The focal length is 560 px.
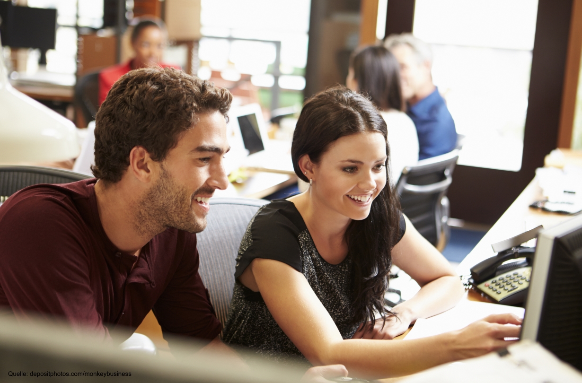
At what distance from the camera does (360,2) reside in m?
4.80

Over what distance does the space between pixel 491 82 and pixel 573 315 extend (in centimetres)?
420

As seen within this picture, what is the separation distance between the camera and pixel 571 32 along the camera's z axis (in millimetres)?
4199

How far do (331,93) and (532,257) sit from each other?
30.0 inches

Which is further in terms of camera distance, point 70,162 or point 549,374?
point 70,162

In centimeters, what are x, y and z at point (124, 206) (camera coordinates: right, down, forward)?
(-33, 3, 111)

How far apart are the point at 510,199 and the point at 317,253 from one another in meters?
3.63

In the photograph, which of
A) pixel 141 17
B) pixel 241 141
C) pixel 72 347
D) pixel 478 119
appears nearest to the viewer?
pixel 72 347

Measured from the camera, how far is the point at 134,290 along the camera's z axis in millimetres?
1167

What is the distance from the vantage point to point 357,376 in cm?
110

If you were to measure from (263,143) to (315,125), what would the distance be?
2059 mm

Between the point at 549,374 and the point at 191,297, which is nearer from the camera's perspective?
the point at 549,374

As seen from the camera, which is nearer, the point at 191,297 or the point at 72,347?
the point at 72,347

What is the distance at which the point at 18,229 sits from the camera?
0.96m

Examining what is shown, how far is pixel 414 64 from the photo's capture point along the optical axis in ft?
11.2

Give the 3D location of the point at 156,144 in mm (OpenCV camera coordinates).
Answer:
(-260, -91, 1091)

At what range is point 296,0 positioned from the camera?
20.7 feet

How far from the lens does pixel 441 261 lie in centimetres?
156

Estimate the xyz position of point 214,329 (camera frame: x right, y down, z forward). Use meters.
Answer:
(-0.18, 0.33, 1.33)

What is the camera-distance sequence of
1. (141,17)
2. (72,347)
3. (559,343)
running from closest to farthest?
(72,347) → (559,343) → (141,17)

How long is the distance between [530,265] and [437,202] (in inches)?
47.7

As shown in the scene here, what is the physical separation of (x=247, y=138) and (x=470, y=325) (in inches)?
94.4

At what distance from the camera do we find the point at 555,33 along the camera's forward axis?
4.30 metres
